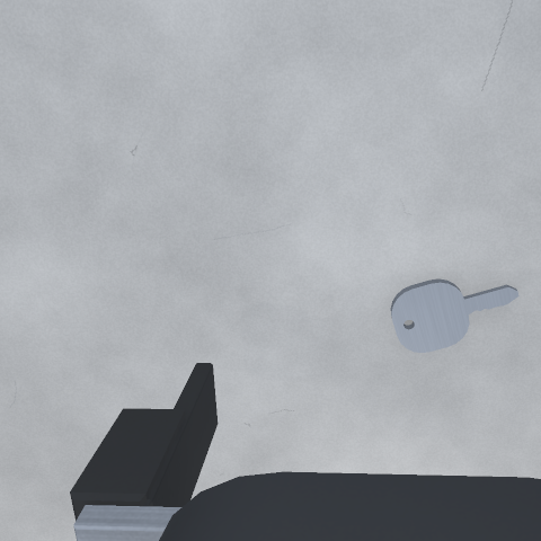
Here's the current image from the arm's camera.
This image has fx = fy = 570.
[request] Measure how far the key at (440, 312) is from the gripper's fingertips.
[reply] Something like 55 millimeters.
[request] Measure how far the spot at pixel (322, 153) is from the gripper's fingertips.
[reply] Something like 81 millimeters.
